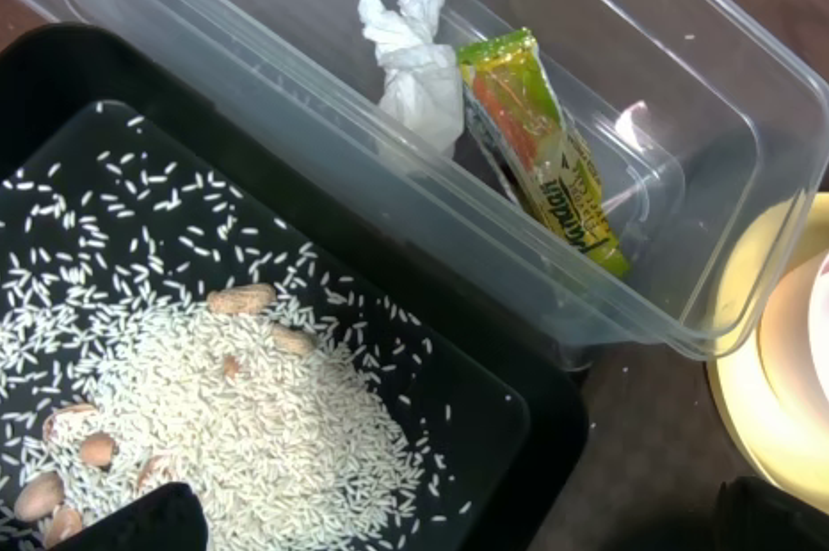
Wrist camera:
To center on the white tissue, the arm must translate left.
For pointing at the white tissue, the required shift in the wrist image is up.
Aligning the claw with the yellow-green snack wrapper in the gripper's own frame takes 3.9 cm right and 1.7 cm up.
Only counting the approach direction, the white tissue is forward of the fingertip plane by 19.8 cm.
